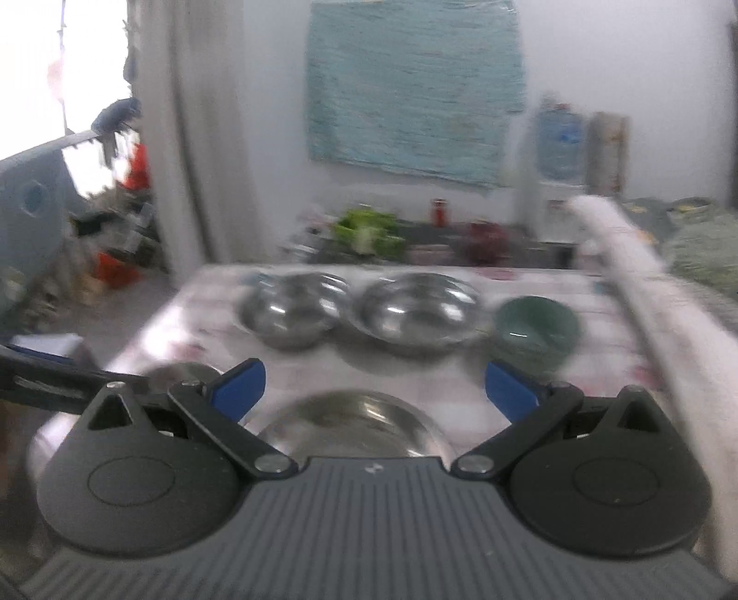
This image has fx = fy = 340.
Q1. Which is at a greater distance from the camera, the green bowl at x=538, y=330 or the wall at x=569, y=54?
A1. The wall

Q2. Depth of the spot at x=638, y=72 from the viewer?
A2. 1.31 m

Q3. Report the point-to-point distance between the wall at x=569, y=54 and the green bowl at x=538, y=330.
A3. 1.92 m

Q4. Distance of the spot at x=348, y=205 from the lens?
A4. 2.30 m

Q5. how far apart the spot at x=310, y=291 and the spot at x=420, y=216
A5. 1.80 m

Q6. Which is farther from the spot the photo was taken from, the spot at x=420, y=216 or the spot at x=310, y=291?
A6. The spot at x=420, y=216

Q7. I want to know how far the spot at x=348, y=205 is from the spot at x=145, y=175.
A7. 1.41 m

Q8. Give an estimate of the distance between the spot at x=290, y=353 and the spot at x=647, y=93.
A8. 2.26 m

